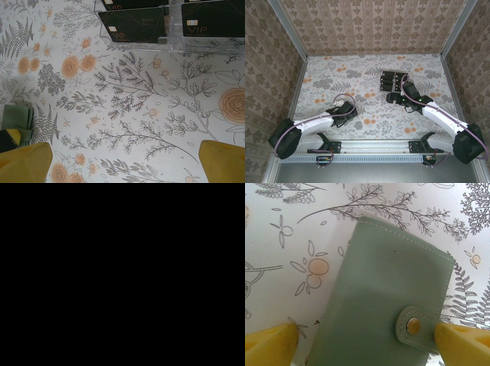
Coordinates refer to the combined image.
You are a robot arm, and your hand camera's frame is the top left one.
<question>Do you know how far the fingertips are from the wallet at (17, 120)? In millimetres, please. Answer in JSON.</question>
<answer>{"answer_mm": 313}</answer>
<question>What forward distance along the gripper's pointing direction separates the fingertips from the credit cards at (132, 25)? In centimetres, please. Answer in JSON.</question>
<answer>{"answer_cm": 13.7}</answer>
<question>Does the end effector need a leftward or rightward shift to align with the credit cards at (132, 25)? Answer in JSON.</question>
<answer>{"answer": "right"}</answer>
